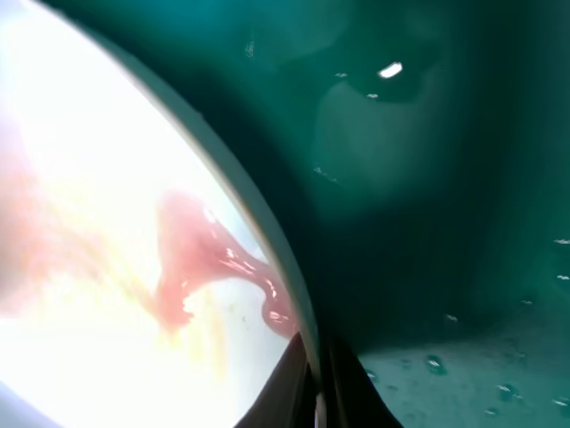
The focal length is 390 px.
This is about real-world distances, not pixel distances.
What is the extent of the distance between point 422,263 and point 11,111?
0.11 m

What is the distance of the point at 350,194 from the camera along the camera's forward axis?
80mm

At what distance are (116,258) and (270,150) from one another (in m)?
0.06

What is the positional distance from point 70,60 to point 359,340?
9.4cm

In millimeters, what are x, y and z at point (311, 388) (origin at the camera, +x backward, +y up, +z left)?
(-76, -34, -5)

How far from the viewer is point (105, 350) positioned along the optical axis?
4.97 inches

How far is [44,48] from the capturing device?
0.304 feet

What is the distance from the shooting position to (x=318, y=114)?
0.251 feet

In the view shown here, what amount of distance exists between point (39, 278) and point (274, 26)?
10.6 cm

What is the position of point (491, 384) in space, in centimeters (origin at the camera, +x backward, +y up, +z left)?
(-8.5, -4.0, -4.8)

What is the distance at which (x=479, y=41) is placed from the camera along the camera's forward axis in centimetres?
6.1

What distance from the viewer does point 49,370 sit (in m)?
0.14

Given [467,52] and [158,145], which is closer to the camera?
[467,52]

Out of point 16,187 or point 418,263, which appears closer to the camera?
point 418,263

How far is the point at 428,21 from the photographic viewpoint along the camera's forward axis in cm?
6.3

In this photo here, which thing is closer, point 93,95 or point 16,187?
point 93,95

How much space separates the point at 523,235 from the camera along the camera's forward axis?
0.07m

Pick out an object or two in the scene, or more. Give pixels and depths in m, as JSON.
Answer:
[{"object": "plate", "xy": [86, 214], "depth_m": 0.107}]
